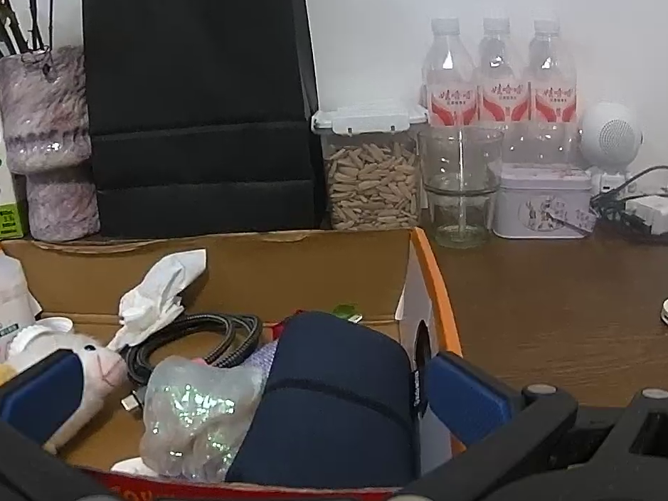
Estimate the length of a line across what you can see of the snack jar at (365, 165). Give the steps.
Physical size ≈ 9.6 cm
Endpoints: (324, 166), (417, 164)
Size in pixels = √((417 − 324)² + (166 − 164)²) = 93 px
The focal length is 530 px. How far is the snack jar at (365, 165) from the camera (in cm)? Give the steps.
Depth = focal length × physical size / size in pixels = 530 × 9.6 / 93 = 54.7 cm
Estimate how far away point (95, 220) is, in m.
0.655
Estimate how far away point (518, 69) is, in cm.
53.5
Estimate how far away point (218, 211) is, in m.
0.571
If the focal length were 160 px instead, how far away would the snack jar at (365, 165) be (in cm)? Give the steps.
Depth = focal length × physical size / size in pixels = 160 × 9.6 / 93 = 16.5 cm
